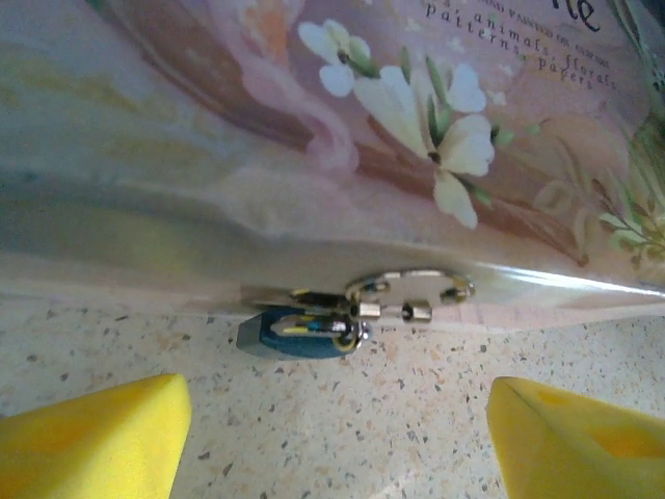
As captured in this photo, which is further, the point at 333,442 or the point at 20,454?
the point at 333,442

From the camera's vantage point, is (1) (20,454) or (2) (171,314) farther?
(2) (171,314)

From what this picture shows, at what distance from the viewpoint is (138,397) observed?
77 mm

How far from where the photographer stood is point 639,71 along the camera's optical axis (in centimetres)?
10.9

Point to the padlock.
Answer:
(296,333)

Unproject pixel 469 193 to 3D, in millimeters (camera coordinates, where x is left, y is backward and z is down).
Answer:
(-21, -61, -8)

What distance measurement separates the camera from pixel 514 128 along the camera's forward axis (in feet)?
0.240

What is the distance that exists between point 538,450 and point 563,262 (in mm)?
34

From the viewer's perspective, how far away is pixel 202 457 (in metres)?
0.110

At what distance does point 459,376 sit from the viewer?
16.0cm

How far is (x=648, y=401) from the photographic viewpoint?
216mm

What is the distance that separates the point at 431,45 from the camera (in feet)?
0.232

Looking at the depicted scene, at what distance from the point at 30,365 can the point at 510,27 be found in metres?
0.135

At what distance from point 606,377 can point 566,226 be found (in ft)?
0.588

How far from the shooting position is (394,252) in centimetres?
5.4

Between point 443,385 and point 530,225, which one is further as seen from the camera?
point 443,385

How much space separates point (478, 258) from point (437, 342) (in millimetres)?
109

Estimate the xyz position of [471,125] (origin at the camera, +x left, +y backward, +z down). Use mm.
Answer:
(-23, -67, -21)
